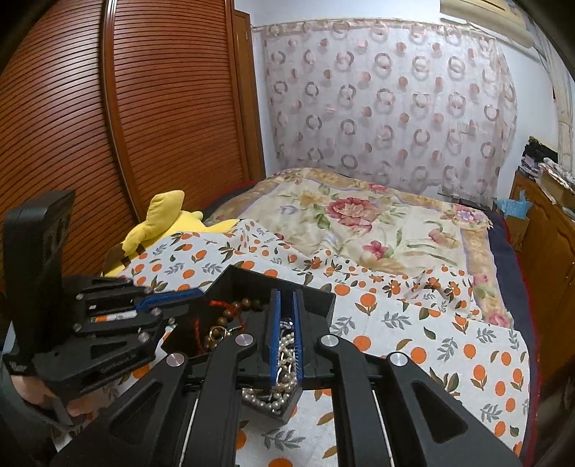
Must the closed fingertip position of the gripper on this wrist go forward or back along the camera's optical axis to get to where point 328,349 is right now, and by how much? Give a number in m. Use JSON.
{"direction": "back", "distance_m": 0.056}

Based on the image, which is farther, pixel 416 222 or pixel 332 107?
pixel 332 107

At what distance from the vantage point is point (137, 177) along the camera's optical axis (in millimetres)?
687

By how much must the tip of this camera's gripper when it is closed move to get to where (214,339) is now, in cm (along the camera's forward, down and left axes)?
(8.4, 6.7, 7.8)

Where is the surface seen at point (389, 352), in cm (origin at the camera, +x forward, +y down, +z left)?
(20.2, 12.0, -11.2)

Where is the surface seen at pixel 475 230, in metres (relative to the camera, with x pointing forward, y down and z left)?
(0.790, -0.061, -0.932)

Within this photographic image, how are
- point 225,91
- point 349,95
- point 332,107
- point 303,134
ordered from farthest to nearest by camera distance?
point 303,134
point 332,107
point 349,95
point 225,91

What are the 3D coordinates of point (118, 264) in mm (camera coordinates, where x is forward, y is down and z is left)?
(476, 61, 458)

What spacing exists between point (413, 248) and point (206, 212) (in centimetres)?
92.3

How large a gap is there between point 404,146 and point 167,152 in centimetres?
173.5

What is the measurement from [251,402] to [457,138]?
2.04m

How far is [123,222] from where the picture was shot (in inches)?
28.06

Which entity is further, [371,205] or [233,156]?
[233,156]

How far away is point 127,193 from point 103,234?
18.7 centimetres

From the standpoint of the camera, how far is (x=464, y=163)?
1.31 meters

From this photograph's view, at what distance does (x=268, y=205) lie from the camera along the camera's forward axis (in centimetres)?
101.4

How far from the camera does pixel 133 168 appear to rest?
66.2 cm

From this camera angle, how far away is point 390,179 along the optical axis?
69.93 inches

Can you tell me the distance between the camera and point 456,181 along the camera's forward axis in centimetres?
142.9

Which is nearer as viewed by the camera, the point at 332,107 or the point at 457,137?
the point at 457,137

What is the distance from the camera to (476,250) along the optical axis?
0.68 metres

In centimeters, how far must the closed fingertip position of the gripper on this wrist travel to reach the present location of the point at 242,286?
14.1

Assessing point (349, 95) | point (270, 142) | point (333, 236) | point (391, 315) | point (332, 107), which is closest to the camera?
point (391, 315)

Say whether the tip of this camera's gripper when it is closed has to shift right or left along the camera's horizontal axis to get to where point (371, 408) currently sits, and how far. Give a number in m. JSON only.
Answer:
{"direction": "right", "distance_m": 0.022}

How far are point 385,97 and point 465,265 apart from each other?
4.865 ft

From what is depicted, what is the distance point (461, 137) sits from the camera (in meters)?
1.21

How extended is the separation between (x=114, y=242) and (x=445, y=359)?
3.335ft
